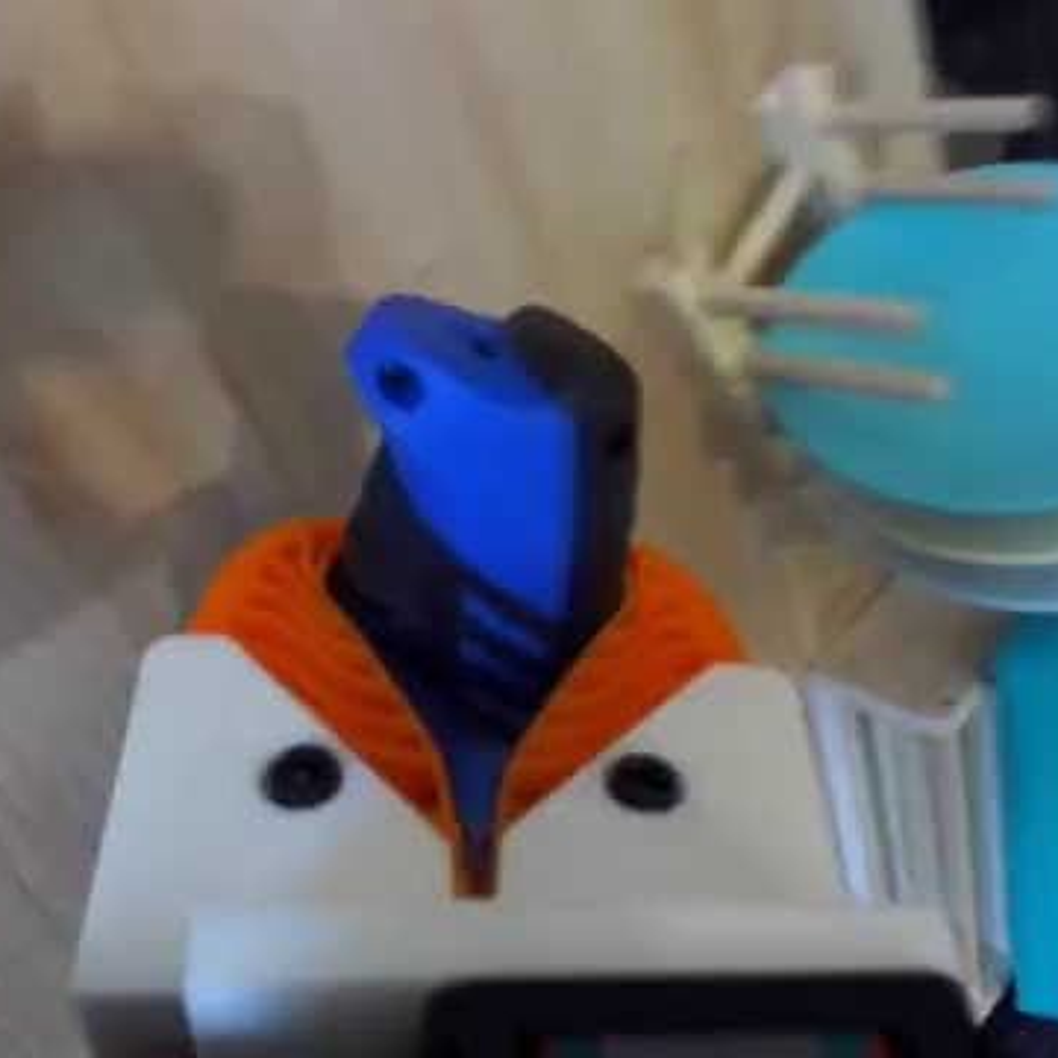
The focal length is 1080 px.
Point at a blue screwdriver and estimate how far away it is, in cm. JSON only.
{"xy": [486, 530], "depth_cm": 16.8}
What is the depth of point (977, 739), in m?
0.364
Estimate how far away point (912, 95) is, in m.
0.353
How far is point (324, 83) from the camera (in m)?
0.219
